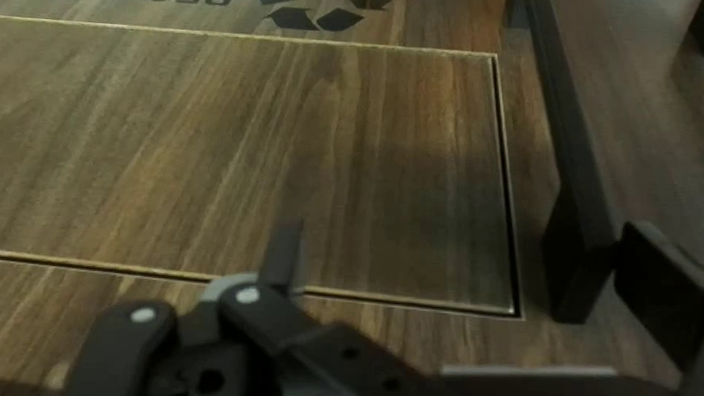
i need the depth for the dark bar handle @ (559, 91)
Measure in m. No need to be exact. around 0.21 metres
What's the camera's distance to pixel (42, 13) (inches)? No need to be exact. around 12 inches
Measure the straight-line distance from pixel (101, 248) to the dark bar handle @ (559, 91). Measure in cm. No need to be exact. around 17 centimetres
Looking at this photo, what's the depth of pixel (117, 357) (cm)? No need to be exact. around 10 centimetres
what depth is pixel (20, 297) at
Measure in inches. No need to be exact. around 7 inches
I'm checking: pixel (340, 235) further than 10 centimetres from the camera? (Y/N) Y
